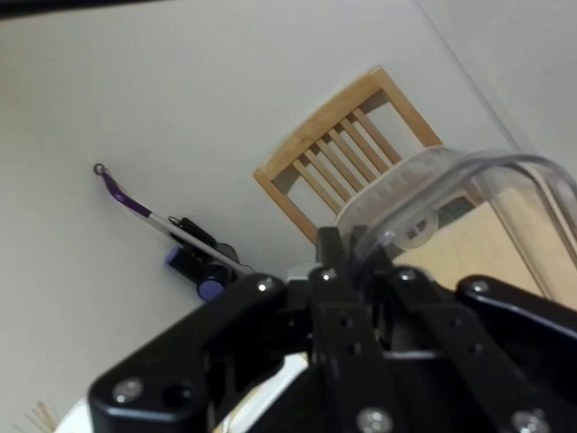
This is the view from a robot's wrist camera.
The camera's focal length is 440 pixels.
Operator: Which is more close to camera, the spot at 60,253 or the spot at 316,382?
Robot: The spot at 316,382.
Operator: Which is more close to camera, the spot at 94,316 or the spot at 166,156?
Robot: The spot at 94,316.
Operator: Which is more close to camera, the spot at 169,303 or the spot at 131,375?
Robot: The spot at 131,375.
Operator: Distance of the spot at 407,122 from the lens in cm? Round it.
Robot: Roughly 123 cm.
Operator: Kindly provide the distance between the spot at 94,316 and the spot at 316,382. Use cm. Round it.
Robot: Roughly 109 cm.
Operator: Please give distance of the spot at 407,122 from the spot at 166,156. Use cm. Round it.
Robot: Roughly 71 cm.
